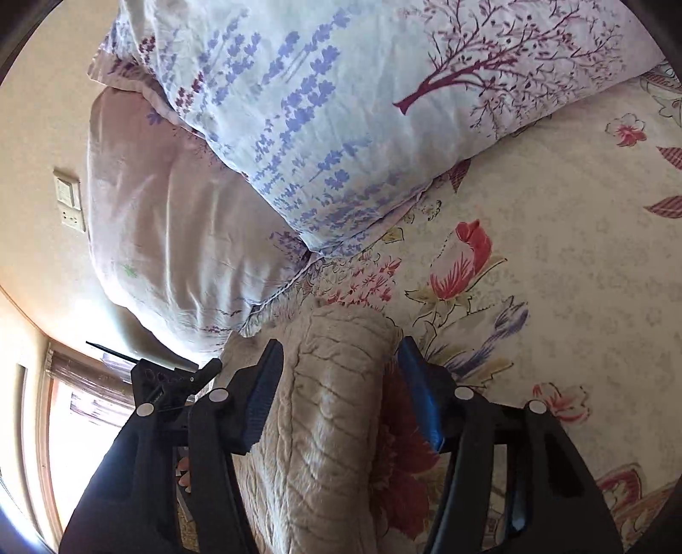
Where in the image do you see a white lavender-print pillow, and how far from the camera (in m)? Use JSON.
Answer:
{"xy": [362, 106], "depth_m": 0.109}

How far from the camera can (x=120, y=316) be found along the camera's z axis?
0.75 meters

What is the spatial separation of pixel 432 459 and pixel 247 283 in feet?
0.82

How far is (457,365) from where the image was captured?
0.11m

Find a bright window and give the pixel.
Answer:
(85,426)

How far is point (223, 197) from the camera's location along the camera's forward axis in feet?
0.74

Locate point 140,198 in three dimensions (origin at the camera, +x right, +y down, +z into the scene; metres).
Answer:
(-0.209, -0.082, 0.207)

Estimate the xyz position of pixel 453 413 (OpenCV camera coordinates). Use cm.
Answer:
(3.7, 4.4, 7.2)

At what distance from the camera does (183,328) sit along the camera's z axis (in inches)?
13.48

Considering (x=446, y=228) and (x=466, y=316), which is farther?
(x=446, y=228)

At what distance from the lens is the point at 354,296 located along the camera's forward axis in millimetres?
195

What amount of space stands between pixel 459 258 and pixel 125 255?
13.90 inches

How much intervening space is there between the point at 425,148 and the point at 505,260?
0.227 feet

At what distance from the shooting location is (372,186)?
0.15 metres

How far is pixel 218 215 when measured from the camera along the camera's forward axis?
0.23m

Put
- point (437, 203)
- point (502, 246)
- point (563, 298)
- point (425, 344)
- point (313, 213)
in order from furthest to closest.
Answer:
point (313, 213) > point (437, 203) > point (425, 344) > point (502, 246) > point (563, 298)

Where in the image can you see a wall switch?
(69, 201)

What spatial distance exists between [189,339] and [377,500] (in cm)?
37.3

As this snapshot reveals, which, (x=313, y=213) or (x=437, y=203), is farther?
(x=313, y=213)

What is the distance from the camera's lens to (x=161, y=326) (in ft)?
1.14
